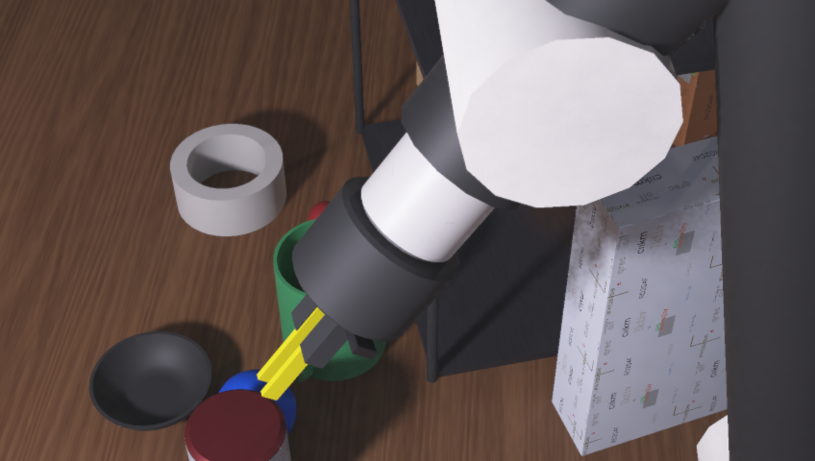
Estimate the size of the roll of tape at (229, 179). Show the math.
True size ≈ 10.4 cm
Edge pixels: (174, 187), (284, 172)
Apparent size = √((284 − 174)² + (187 − 172)²) = 111 px
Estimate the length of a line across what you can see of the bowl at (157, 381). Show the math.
True size ≈ 9.9 cm
Edge pixels: (89, 381), (209, 381)
Apparent size = 209 − 89 = 120 px
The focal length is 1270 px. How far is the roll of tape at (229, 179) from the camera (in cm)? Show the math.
Distance from the camera = focal length × true size / apparent size = 1270 × 10.4 / 111 = 119.0 cm
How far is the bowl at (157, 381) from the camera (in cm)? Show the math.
Distance from the camera = focal length × true size / apparent size = 1270 × 9.9 / 120 = 104.8 cm
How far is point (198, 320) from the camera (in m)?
1.134
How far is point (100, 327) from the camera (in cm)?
112.9
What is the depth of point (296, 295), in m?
1.015
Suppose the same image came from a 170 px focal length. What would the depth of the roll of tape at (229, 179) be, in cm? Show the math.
Distance from the camera = focal length × true size / apparent size = 170 × 10.4 / 111 = 15.9 cm
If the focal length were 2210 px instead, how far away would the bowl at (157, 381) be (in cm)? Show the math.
Distance from the camera = focal length × true size / apparent size = 2210 × 9.9 / 120 = 182.3 cm
